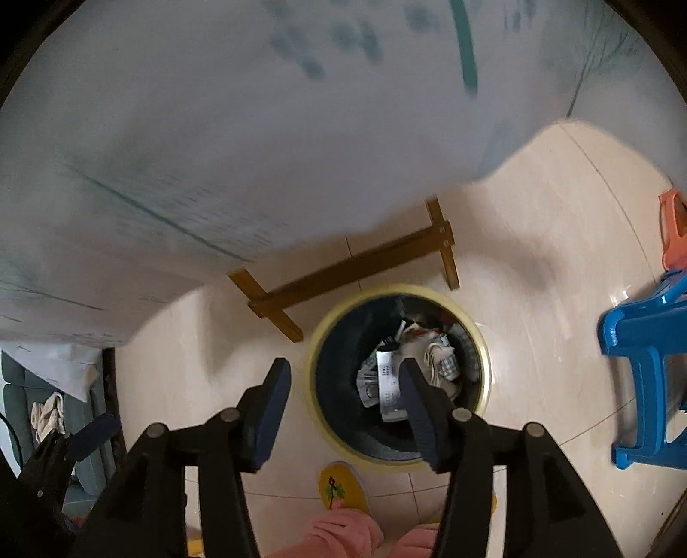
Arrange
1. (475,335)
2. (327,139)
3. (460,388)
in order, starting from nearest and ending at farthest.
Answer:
1. (327,139)
2. (475,335)
3. (460,388)

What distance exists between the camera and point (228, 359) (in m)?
0.711

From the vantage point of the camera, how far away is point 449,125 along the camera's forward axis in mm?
63

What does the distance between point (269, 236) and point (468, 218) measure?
1.814 ft

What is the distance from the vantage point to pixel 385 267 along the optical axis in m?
0.444

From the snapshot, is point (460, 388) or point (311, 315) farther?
point (311, 315)

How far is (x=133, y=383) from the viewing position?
93.7 centimetres

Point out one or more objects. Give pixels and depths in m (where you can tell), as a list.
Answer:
- cloth [48, 411]
- bin [482, 344]: 0.263 m

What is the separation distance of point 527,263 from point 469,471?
0.559 m

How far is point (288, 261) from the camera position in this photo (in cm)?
69.0

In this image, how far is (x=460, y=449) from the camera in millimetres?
65

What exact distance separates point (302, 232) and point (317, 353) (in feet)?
0.845

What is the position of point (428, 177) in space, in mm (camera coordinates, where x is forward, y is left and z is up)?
(86, -30, 43)

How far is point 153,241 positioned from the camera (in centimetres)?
8.2

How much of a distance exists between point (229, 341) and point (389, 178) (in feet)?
2.480

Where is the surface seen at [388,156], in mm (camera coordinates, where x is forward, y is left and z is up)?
(73, -14, 43)

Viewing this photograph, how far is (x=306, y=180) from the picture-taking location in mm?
76

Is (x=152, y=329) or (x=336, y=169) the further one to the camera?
(x=152, y=329)
